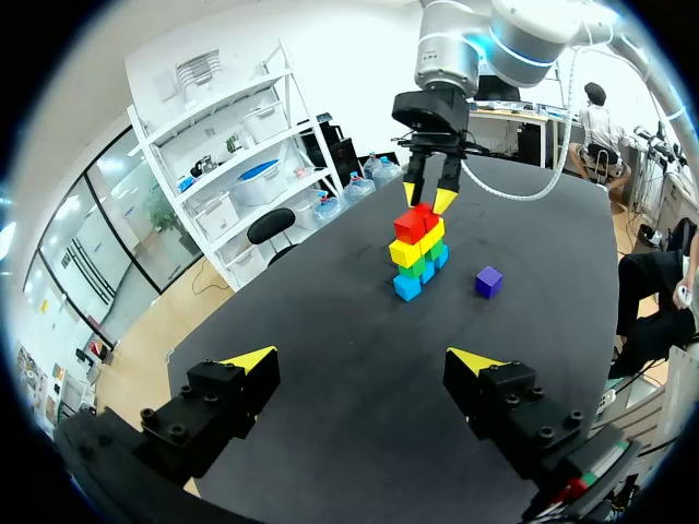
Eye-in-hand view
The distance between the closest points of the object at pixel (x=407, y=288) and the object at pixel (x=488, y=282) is 8 cm.
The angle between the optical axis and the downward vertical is 52 degrees.
